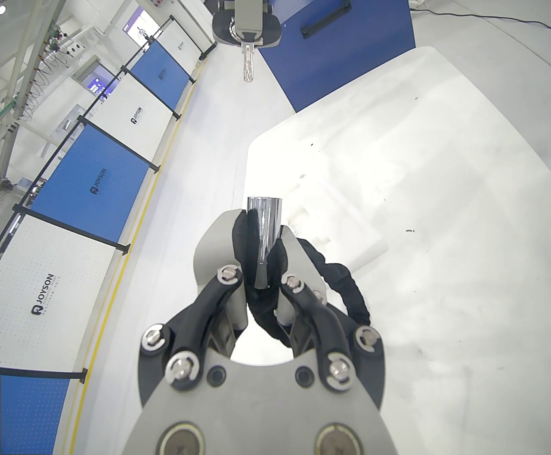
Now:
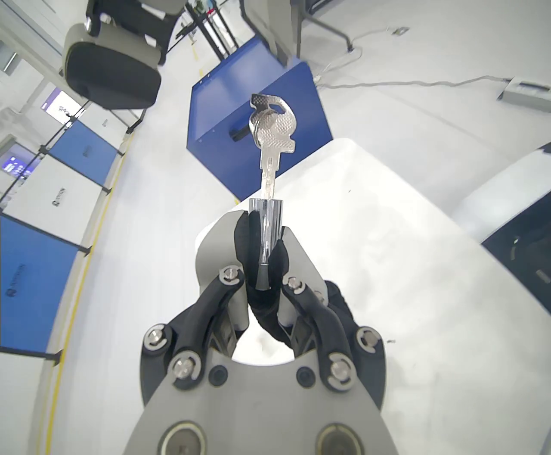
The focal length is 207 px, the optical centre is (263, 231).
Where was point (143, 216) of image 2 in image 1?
[206, 143]
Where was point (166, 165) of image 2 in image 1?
[233, 93]
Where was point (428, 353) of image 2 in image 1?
[446, 244]
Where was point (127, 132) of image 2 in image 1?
[200, 59]
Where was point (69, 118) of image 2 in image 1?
[147, 40]
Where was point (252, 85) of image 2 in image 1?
out of view
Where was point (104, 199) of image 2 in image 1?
[174, 124]
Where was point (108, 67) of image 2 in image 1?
out of view
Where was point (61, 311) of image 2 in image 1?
[132, 214]
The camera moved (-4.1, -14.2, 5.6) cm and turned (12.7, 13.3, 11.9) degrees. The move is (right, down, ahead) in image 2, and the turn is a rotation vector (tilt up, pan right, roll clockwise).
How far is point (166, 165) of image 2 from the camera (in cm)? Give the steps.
In image 1: (233, 93)
Lens distortion: small
Without the rotation = (233, 93) rotated by (-12.7, -13.3, -11.9) degrees = (165, 157)
Shift in y = 157 - 165 = -8 px, too small to triangulate
Depth ≈ 290.5 cm
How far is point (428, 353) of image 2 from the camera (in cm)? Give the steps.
In image 1: (446, 244)
Lens distortion: too large to triangulate
Depth ≈ 29.3 cm
